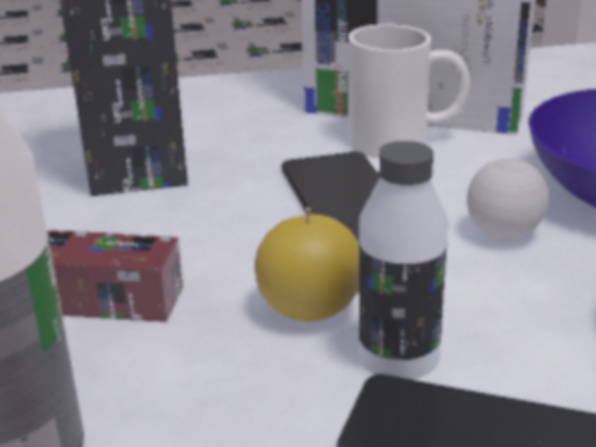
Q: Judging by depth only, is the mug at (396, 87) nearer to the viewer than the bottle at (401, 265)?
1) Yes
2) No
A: 2) No
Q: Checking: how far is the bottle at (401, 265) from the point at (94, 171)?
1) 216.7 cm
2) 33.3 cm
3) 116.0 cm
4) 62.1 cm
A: 2) 33.3 cm
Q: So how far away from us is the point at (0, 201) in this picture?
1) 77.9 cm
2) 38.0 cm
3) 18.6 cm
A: 2) 38.0 cm
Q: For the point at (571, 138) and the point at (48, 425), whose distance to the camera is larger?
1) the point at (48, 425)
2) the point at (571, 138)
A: 2) the point at (571, 138)
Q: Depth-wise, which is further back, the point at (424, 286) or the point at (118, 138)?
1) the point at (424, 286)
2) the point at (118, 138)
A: 2) the point at (118, 138)
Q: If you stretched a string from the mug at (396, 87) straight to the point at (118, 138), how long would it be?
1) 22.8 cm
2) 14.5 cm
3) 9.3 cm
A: 1) 22.8 cm
